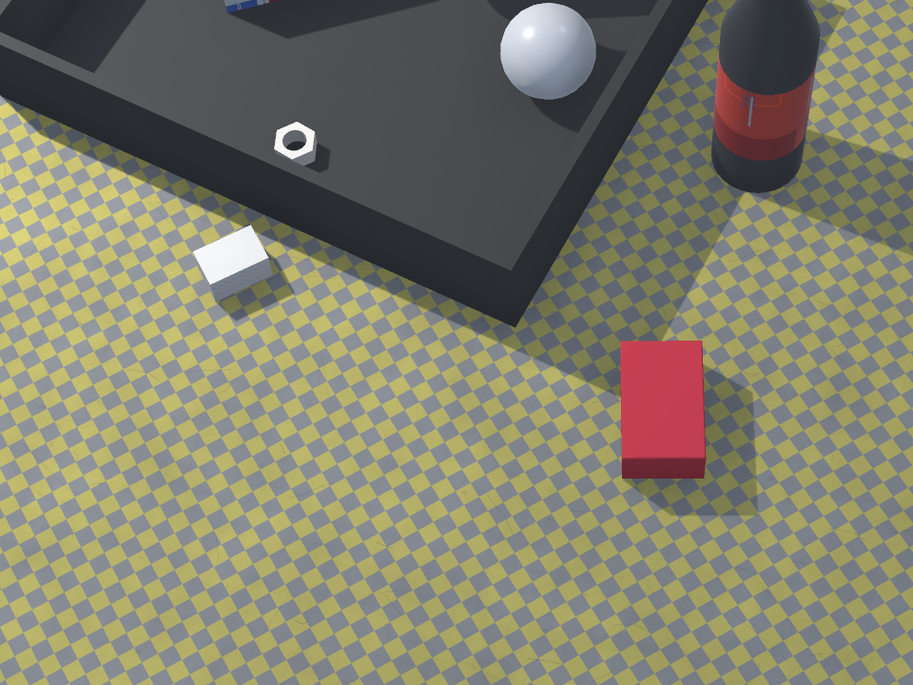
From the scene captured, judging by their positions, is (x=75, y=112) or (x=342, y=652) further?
(x=75, y=112)

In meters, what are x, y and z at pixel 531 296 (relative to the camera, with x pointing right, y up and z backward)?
(0.048, 0.030, -1.425)

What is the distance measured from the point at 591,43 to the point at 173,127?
0.279m

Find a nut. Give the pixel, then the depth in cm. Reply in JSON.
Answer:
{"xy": [295, 135], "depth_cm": 148.7}

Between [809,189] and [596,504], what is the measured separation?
0.865ft

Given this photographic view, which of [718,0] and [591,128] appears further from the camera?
[718,0]

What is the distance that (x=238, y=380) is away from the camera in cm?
141.6

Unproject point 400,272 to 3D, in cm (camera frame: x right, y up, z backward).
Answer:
(-3.6, 4.5, -143.9)

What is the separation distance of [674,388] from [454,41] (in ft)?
1.035

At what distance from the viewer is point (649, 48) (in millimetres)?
1436

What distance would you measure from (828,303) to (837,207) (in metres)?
0.072

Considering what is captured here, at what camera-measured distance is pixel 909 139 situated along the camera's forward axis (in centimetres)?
146.8

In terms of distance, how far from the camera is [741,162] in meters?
1.429

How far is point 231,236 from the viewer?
4.719ft

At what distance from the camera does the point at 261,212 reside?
1471mm

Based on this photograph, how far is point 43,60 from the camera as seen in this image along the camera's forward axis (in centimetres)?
144.8

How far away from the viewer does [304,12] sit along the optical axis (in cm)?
154.1

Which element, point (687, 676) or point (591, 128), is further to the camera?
point (591, 128)
